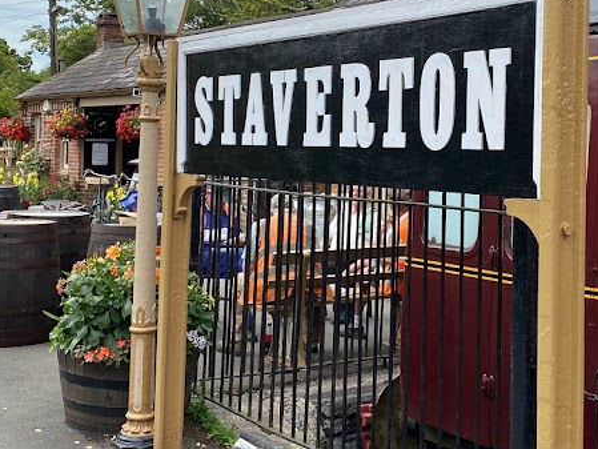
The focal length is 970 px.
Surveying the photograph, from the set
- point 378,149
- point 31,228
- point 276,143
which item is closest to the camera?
point 378,149

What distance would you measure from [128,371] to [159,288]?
567 mm

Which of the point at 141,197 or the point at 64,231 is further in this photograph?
the point at 64,231

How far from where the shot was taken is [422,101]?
334cm

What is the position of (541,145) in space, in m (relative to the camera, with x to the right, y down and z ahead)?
(0.72, -0.23, 2.82)

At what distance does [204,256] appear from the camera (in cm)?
688

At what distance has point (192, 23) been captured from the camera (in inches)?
1489

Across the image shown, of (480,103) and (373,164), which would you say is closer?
(480,103)

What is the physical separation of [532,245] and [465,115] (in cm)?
68

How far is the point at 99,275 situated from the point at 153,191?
0.73 m

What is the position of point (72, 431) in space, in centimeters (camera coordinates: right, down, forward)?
(-133, 122, 603)

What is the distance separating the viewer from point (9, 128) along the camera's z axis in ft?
72.3

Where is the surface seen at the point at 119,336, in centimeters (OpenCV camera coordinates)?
(-103, 64, 582)

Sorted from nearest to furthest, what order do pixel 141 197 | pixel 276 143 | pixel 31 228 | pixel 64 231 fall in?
pixel 276 143 < pixel 141 197 < pixel 31 228 < pixel 64 231

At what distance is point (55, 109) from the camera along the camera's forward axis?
23795mm

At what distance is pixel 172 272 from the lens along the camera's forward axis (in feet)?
17.4

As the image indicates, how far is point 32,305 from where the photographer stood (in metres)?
8.23

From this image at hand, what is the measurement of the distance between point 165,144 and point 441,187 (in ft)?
8.32

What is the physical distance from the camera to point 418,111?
3.36 metres

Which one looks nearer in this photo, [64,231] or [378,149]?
[378,149]

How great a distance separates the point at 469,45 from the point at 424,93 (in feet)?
0.95

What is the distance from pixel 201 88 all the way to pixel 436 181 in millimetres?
2023

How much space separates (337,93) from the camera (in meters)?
3.85
